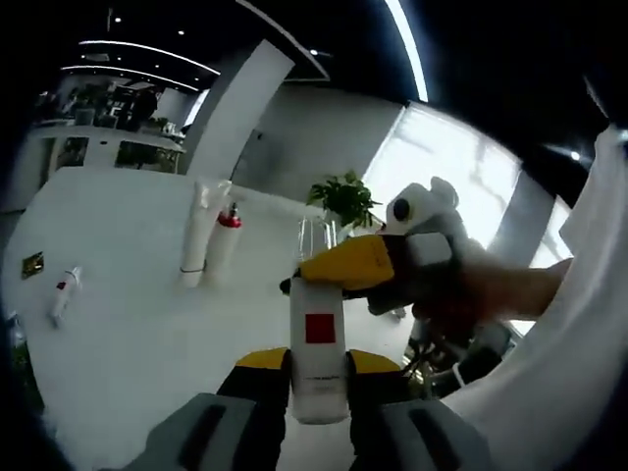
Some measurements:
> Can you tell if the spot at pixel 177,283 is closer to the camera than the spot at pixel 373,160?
yes
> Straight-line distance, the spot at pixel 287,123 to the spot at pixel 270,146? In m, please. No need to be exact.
Close to 0.5 meters.
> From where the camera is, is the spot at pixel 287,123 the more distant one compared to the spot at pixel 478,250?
yes
